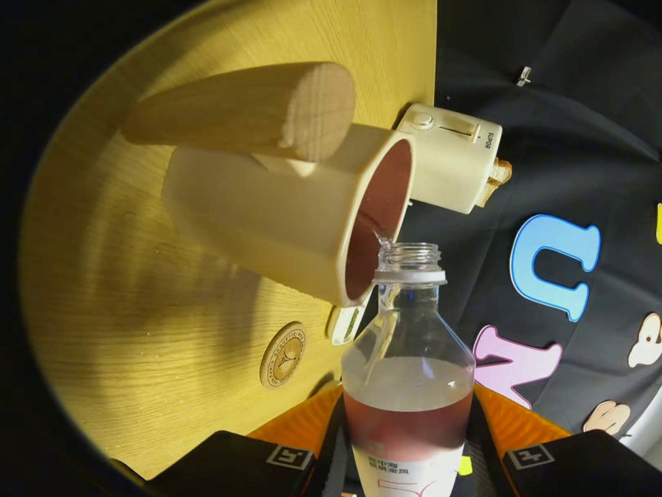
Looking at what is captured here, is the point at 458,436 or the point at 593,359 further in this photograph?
the point at 593,359

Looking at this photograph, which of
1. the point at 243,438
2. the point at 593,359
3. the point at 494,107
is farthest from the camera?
the point at 494,107

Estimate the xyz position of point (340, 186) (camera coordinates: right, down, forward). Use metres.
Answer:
(0.002, -0.019, 0.072)

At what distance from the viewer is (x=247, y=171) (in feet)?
0.277

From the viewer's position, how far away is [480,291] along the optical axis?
0.632m

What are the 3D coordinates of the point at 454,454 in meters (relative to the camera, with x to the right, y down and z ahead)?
(0.049, 0.112, 0.081)

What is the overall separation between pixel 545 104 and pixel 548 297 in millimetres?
853

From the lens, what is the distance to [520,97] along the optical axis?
0.684m

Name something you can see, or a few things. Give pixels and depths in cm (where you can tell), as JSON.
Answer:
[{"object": "small round wooden coaster", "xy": [282, 353], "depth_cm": 25.5}, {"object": "cream toaster", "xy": [454, 156], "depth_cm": 33.7}, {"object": "clear plastic bottle", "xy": [407, 377]}, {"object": "light wooden table", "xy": [128, 311]}, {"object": "cream cup", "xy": [266, 212], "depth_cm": 8.3}, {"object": "thick wooden handle", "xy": [250, 114]}]

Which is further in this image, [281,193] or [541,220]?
[541,220]

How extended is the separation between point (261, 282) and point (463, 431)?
18.9 centimetres

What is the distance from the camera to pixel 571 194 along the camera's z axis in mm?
589

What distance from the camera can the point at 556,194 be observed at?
0.609 m

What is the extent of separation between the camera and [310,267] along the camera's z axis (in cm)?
8.3

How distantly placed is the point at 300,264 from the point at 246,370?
0.183 m

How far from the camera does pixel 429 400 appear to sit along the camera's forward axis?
0.082 meters

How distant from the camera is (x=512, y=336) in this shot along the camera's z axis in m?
0.573

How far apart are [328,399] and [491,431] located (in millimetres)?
79
